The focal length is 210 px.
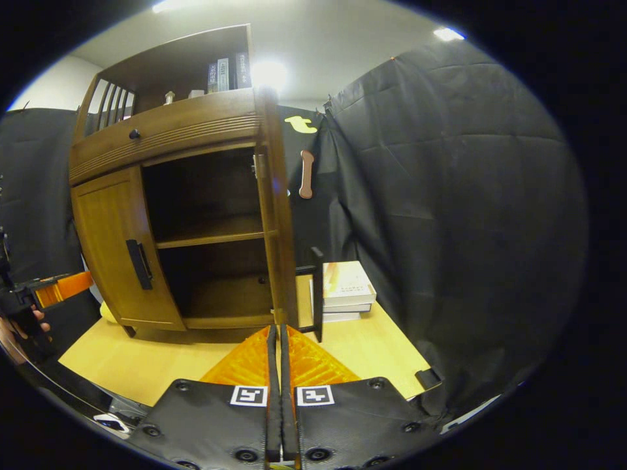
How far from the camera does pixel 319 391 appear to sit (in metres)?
0.06

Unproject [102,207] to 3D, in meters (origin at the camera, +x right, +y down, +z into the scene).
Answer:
(-0.509, -0.084, 0.314)

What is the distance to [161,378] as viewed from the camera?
0.32 metres

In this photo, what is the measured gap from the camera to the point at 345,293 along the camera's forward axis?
0.62 metres

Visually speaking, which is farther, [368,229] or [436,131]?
[368,229]

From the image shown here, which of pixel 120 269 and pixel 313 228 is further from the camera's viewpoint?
pixel 313 228

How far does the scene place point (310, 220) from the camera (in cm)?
124.7

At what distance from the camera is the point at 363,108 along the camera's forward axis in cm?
96.1

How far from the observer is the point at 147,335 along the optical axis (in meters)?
0.48

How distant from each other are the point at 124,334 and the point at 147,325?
0.22 meters

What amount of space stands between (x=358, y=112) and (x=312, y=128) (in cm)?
37.0

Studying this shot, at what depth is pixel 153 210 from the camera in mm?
401

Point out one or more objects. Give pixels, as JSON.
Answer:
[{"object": "cabinet", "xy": [170, 196]}]

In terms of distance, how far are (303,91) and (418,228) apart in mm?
1329

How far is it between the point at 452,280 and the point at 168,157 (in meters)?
1.03

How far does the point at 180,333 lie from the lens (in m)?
0.53

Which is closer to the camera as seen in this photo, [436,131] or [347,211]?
[436,131]

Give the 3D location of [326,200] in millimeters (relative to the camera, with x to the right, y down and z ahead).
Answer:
(83, -244, 1285)
